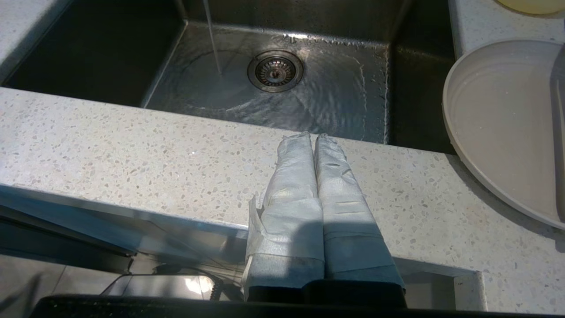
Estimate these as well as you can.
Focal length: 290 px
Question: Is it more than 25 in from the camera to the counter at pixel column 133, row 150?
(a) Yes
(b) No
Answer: (b)

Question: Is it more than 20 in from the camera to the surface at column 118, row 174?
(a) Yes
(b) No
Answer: (b)

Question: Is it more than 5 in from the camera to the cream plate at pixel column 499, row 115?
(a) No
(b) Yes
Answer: (b)

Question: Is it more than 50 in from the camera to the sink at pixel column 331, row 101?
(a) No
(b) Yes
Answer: (a)

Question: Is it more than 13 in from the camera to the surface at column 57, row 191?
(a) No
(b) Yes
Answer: (a)

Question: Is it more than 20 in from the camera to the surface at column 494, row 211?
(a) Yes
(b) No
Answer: (b)

